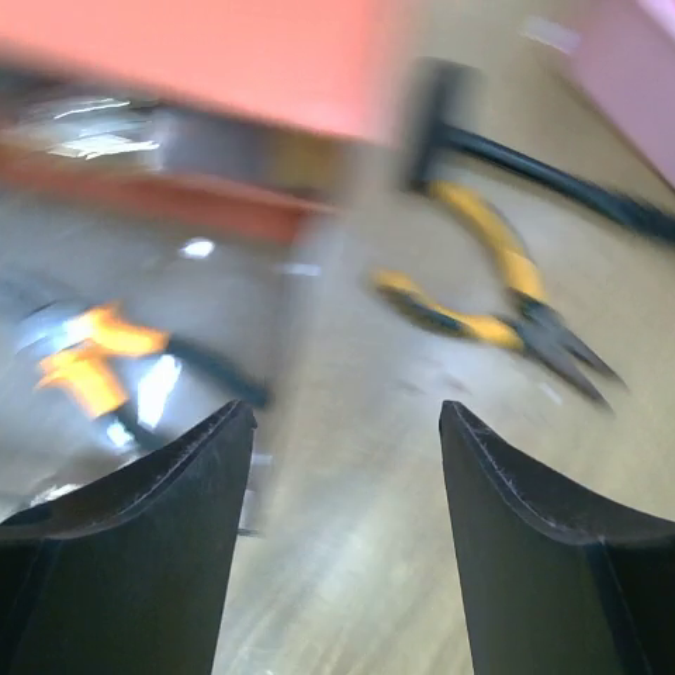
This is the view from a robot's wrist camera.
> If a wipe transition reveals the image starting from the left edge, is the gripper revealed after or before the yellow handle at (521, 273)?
Before.
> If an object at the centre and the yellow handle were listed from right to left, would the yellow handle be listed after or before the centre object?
Before.
